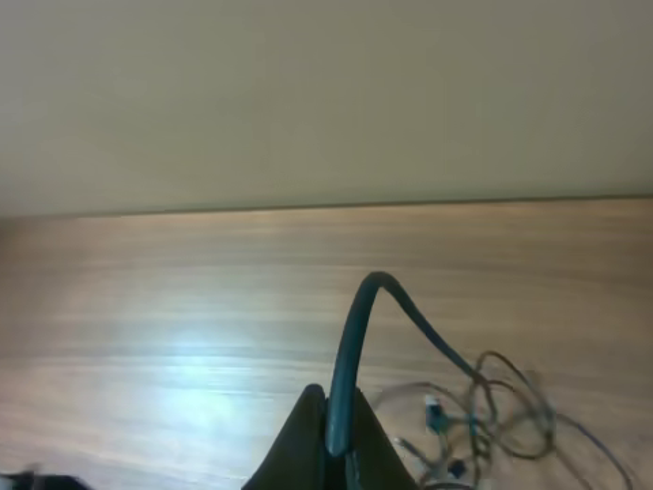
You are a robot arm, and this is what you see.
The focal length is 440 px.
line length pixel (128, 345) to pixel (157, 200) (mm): 239
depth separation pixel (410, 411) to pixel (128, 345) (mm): 153
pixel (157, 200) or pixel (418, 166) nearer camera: pixel (418, 166)
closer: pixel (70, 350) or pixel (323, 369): pixel (323, 369)
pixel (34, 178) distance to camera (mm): 735
